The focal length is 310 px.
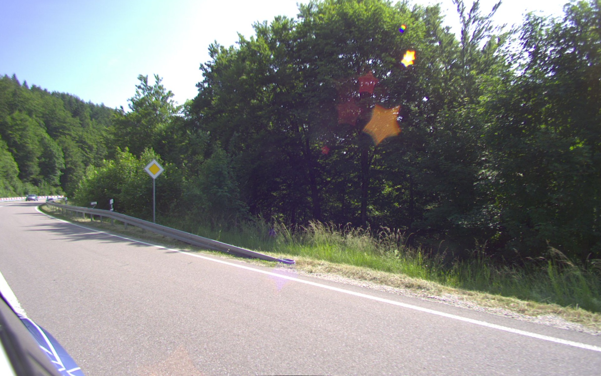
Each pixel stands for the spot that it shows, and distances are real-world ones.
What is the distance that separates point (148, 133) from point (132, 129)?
14.9 ft

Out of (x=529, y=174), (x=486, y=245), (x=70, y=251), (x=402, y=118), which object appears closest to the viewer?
(x=70, y=251)

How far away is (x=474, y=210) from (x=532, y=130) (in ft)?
10.2

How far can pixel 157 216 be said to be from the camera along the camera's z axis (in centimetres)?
1801

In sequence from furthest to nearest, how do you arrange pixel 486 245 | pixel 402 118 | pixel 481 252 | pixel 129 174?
pixel 129 174, pixel 402 118, pixel 481 252, pixel 486 245

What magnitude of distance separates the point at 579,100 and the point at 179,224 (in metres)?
15.4

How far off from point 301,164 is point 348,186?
4218mm

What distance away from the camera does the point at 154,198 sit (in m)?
18.4

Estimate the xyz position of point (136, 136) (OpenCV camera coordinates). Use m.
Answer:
(-26.37, -8.19, 51.74)

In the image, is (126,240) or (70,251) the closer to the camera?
(70,251)

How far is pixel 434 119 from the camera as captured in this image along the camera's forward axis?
649 inches

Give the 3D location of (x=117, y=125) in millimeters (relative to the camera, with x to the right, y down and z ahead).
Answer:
(-28891, -9753, 50729)

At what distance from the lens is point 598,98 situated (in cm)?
830

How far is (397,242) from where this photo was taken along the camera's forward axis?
22819 millimetres

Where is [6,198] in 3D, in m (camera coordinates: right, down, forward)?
(-66.57, 2.62, 71.82)

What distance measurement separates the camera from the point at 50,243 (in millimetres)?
9741

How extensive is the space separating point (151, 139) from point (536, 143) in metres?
56.5

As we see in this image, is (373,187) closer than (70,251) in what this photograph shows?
No

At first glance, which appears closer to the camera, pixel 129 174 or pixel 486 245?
pixel 486 245

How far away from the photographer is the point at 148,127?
53.4 meters

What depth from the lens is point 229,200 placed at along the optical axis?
14.7 metres

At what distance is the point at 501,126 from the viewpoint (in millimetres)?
12238

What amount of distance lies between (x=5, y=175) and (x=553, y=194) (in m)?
96.4
